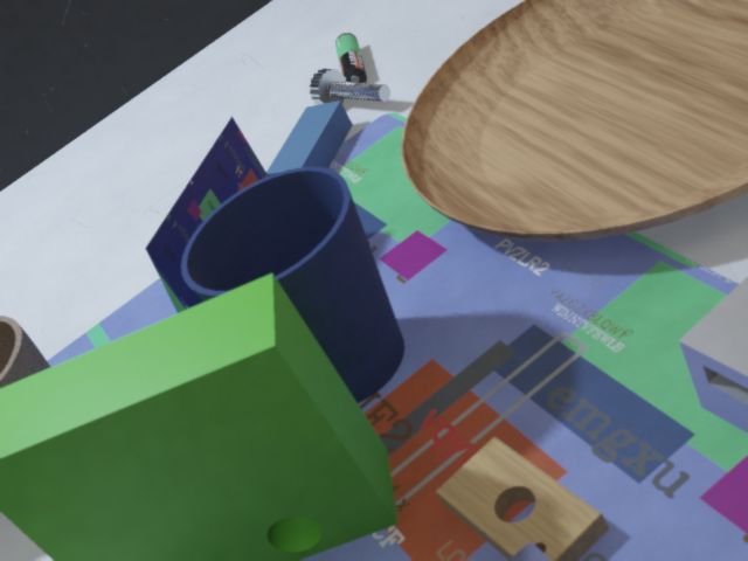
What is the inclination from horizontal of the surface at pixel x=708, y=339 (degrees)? 0
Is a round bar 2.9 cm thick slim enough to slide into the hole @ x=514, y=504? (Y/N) N
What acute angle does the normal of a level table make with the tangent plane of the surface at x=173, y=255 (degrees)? 0
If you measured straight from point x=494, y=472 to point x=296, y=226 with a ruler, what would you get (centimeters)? 17.1
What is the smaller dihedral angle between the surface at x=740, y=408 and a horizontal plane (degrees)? 89
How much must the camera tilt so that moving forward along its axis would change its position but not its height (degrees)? 36
